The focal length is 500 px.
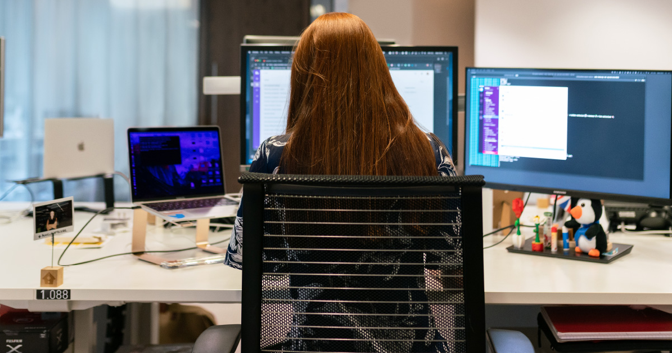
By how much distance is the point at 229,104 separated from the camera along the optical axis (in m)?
3.85

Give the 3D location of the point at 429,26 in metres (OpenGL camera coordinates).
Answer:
(0.66, 1.06, -3.51)

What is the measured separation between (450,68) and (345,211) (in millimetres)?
927

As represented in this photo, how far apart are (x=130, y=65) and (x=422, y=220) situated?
361 centimetres

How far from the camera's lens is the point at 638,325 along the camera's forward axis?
3.56 feet

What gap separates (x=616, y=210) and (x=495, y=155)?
54cm

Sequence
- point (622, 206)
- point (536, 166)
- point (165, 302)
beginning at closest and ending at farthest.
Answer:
point (165, 302) → point (536, 166) → point (622, 206)

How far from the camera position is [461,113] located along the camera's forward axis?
1.80 meters

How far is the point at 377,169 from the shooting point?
85 centimetres

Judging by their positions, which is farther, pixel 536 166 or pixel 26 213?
pixel 26 213

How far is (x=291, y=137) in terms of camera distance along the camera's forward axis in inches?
35.4

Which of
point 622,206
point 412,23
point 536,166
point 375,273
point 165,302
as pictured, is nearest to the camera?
point 375,273

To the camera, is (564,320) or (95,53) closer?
(564,320)

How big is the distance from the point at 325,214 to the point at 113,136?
170 centimetres

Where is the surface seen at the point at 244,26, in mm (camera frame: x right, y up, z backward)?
(-696, 1141, -3773)

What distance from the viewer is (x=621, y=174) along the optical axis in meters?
1.26

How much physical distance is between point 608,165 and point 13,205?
2.14 meters

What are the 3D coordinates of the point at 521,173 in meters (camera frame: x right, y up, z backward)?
(0.51, 0.01, -1.36)

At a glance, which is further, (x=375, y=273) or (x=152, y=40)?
(x=152, y=40)

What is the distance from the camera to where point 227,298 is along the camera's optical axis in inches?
40.1

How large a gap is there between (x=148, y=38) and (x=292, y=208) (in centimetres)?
352

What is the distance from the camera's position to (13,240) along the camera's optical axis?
144 centimetres

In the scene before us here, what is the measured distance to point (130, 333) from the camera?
1791 mm
